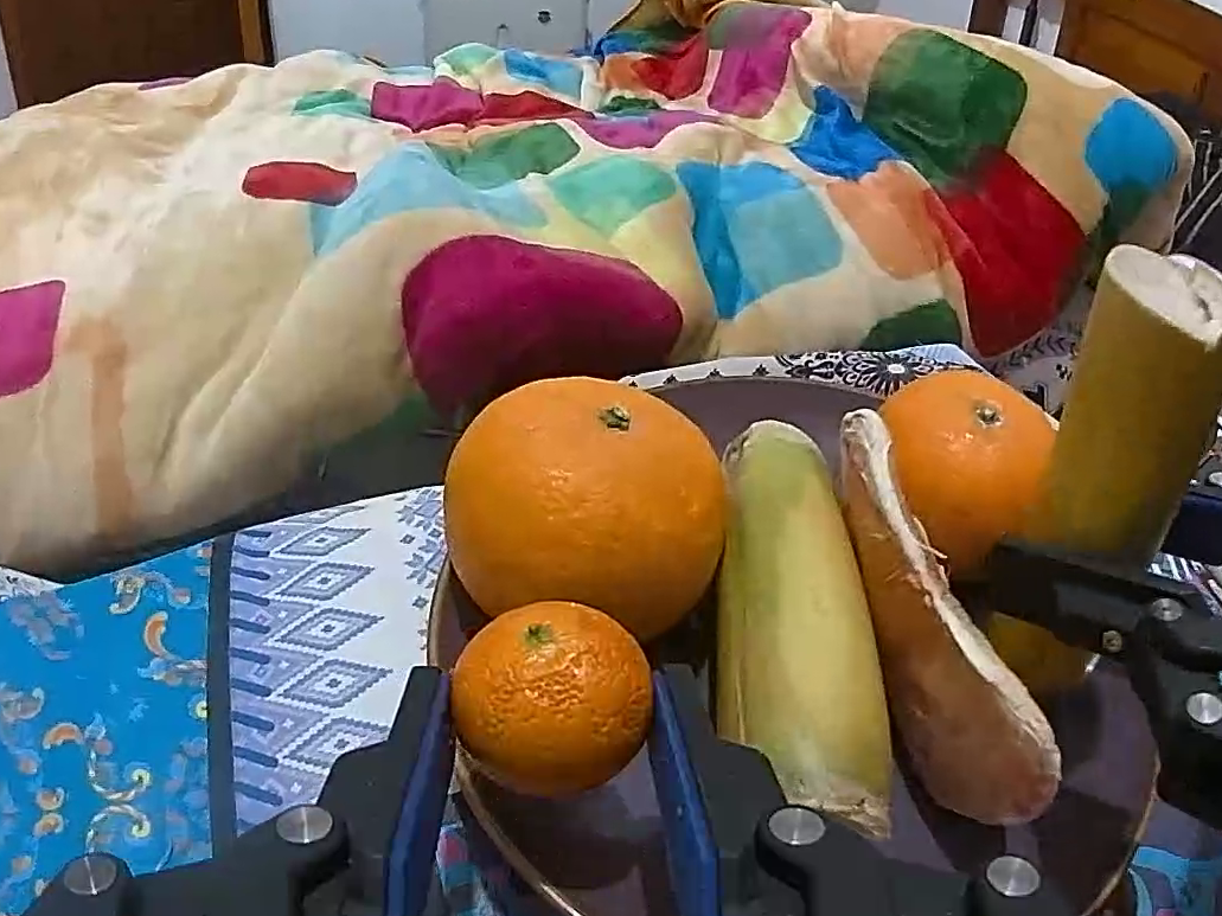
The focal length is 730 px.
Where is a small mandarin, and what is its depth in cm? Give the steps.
Position in the image: (551, 697)
Edges: (453, 703), (652, 694)
Size in pixels = sqrt((652 - 453)^2 + (703 - 694)^2) = 199 px
True size: about 3.0 cm
Distance from the camera = focal length * true size / size in pixels = 730 * 3.0 / 199 = 11.0 cm
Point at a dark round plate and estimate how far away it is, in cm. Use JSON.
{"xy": [1112, 748], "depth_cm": 13.7}
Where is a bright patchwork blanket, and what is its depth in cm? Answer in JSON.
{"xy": [436, 238], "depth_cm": 35.4}
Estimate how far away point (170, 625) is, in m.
0.188
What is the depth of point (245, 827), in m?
0.148
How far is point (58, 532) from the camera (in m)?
0.334
